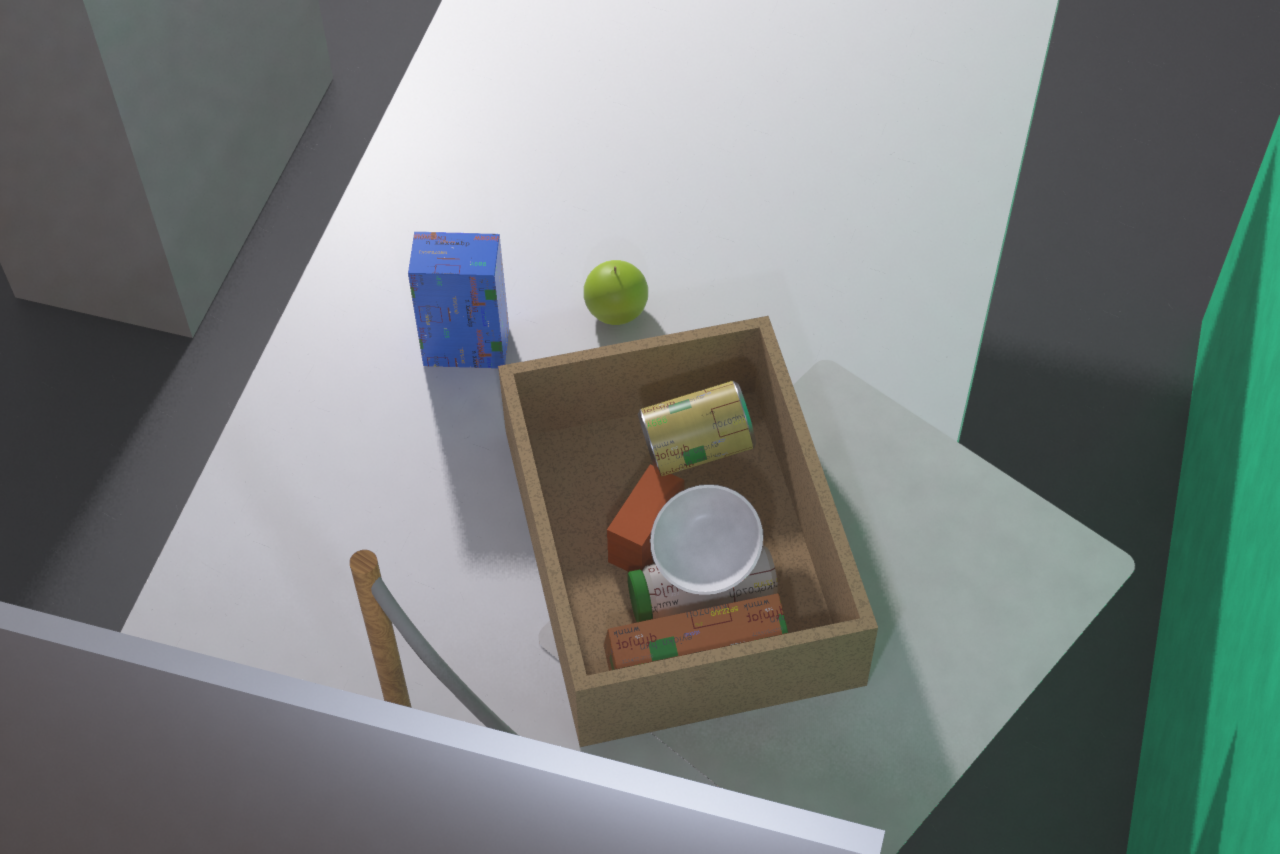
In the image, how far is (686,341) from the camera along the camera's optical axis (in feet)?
6.63

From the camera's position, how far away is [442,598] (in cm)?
197.8

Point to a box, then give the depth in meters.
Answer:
(694, 632), 1.844 meters

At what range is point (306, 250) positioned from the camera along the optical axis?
10.725 feet

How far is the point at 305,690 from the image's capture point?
4.295ft

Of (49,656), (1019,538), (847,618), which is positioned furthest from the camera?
(1019,538)

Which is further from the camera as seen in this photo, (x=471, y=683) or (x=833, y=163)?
(x=833, y=163)

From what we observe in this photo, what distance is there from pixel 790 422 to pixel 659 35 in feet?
2.41

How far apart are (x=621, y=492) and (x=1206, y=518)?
957mm

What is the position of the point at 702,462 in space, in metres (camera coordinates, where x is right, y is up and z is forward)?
(0.065, -0.037, 1.955)

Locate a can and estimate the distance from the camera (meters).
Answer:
(697, 428), 1.929 meters

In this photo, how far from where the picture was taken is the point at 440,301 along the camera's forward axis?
206.1 centimetres

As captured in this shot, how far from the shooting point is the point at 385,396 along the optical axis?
7.001 feet

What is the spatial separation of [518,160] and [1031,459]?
1.09 meters

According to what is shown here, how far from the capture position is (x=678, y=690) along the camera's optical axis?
182.4 cm

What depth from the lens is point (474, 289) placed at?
6.697 ft

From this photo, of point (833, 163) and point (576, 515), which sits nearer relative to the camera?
point (576, 515)

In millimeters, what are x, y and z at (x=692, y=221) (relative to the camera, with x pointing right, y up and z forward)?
(64, 251, 2286)

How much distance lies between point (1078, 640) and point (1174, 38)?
135.2cm
